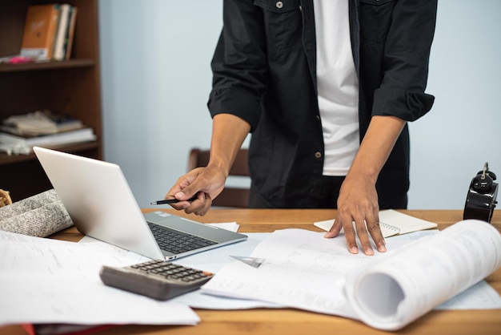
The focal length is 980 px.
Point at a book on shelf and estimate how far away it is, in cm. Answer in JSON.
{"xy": [49, 31], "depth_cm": 283.4}
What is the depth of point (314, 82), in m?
1.890
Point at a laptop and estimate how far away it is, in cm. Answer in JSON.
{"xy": [122, 211], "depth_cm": 148.2}
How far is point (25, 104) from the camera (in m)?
3.006
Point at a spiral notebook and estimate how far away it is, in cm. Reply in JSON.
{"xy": [391, 224], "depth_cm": 170.0}
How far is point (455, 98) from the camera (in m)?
2.827
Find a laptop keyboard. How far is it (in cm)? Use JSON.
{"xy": [177, 240], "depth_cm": 159.0}
